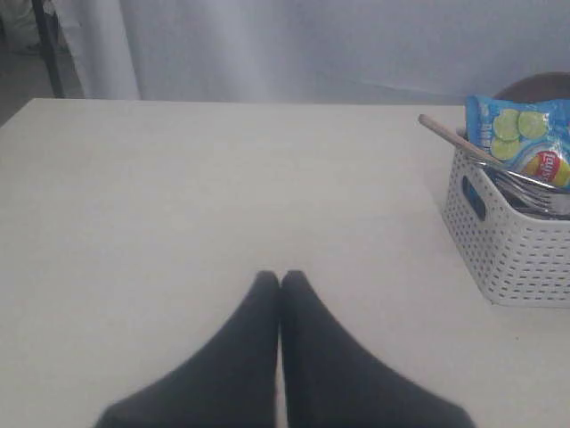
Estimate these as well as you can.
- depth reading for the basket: 32.4 cm
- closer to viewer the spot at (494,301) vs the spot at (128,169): The spot at (494,301)
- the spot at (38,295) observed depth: 35.9 cm
